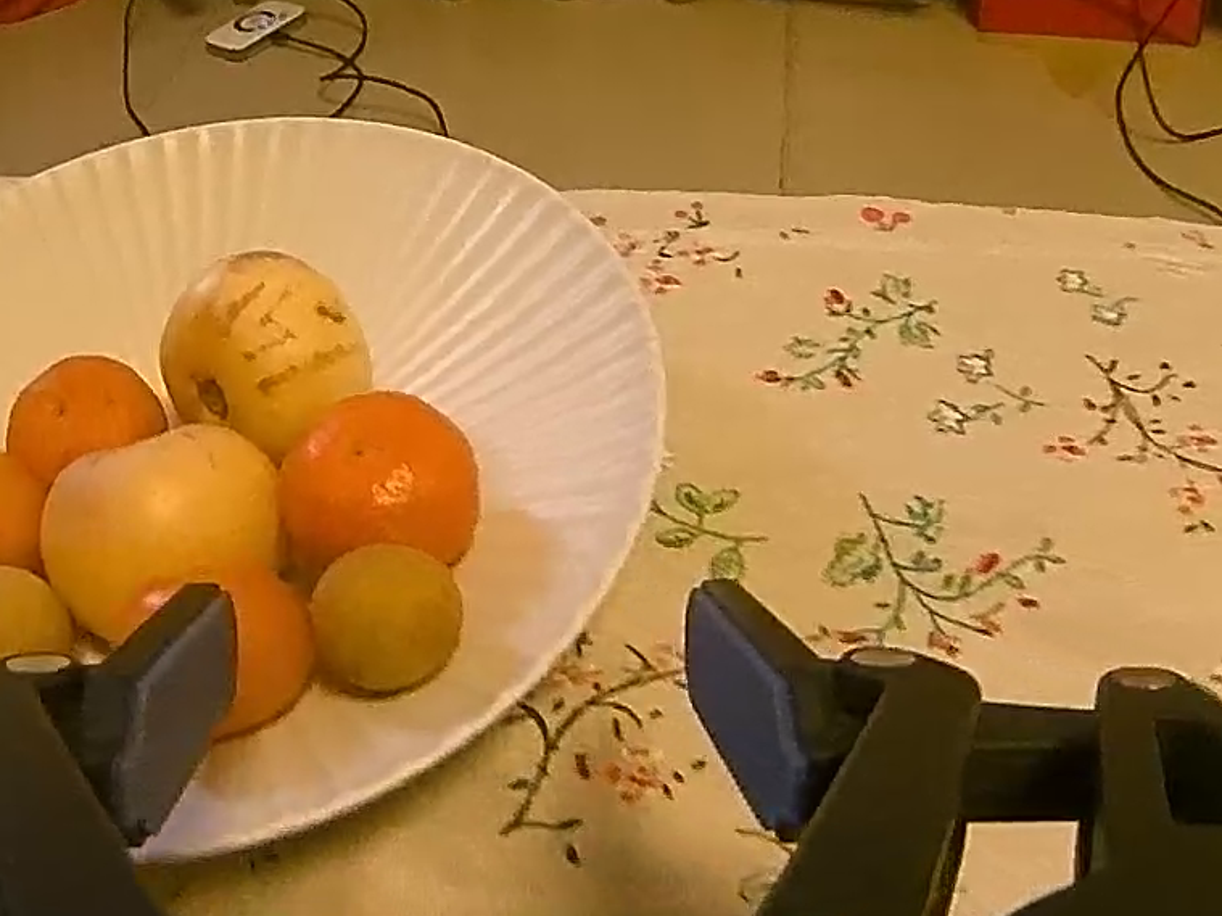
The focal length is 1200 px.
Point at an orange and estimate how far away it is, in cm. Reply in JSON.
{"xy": [385, 467], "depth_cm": 21.6}
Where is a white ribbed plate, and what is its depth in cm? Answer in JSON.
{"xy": [491, 300], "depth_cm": 27.5}
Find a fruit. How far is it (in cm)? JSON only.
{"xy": [260, 350], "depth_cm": 24.5}
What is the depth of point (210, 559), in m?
0.214
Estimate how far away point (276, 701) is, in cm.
19.6
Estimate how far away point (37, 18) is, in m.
1.265
